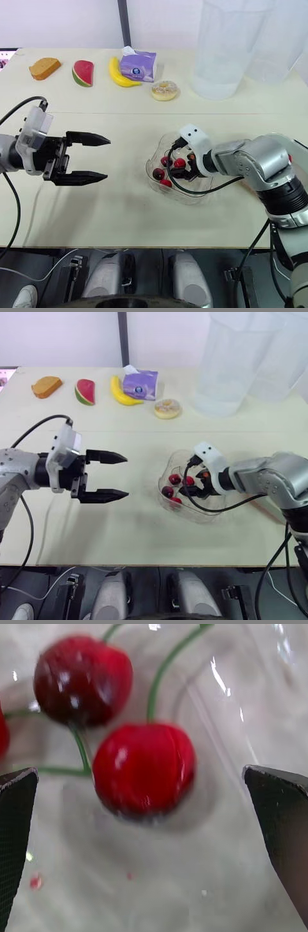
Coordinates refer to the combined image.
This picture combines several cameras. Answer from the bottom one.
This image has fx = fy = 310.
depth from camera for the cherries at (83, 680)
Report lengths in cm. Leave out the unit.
9.4

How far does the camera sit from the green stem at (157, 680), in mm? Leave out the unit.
109

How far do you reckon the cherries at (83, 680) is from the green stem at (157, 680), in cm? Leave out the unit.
2.9

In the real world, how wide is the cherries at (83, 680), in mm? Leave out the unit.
31

